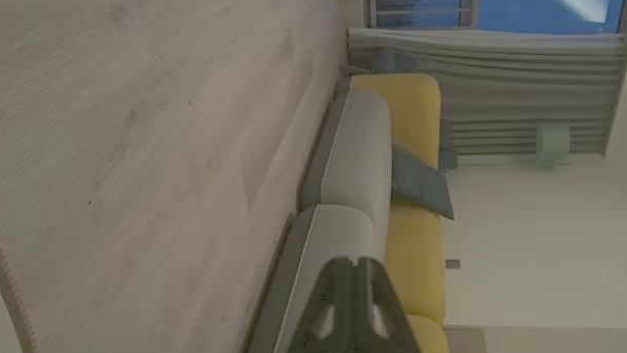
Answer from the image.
Question: Please tell me the depth of the surface at (515, 18) as seen from the camera. [metres] Tell me briefly.
Answer: 4.02 metres, roughly.

Question: Estimate how far the surface at (479, 183) lies from the surface at (312, 152) in the physical scene. [metres] Tell me briefly.
Answer: Around 1.89 metres.

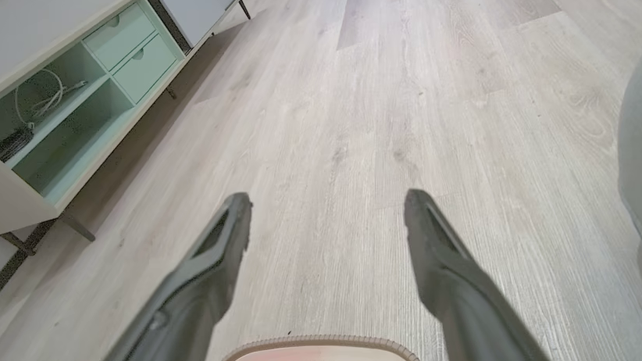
Question: Please tell me the depth of the surface at (188, 218) as seen from the camera. [metres] Tell me briefly.
Answer: 1.15 metres, roughly.

Question: Estimate how far the surface at (187, 344) lies from the surface at (146, 319) in the physical scene. [metres] Tell me briefly.
Answer: Around 0.01 metres.

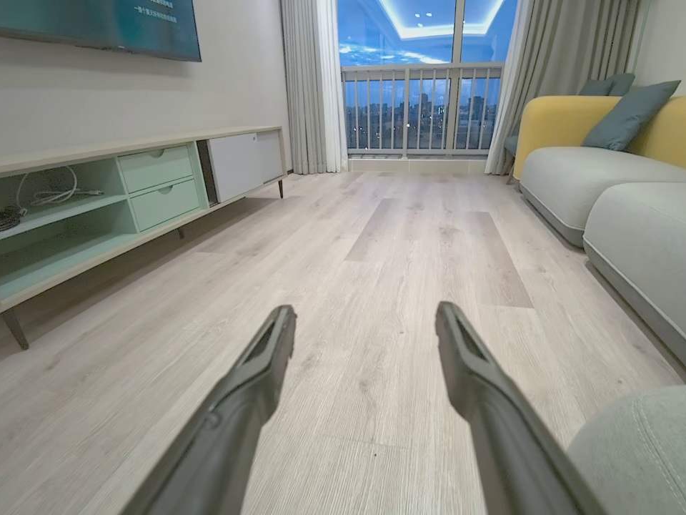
Question: Please tell me the depth of the surface at (334, 174) as seen from the camera. [metres] Tell me briefly.
Answer: 3.75 metres, roughly.

Question: Estimate how far the surface at (267, 110) lies from the surface at (323, 488) in the physical scene. [metres] Tell me briefly.
Answer: Around 3.07 metres.

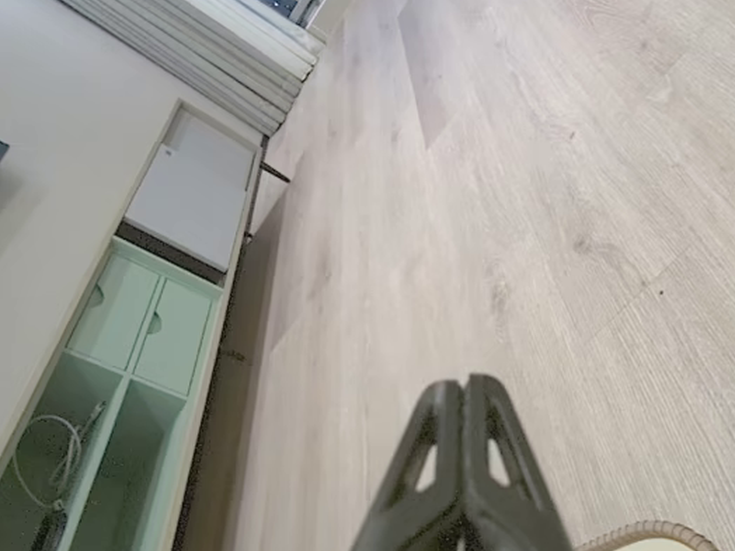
Question: Please tell me the depth of the surface at (303, 236) as seen from the camera. [metres] Tell me briefly.
Answer: 2.32 metres, roughly.

Question: Estimate how far the surface at (523, 157) lies from the surface at (70, 456) in the physical scene. [metres] Tell me briefly.
Answer: Around 1.18 metres.

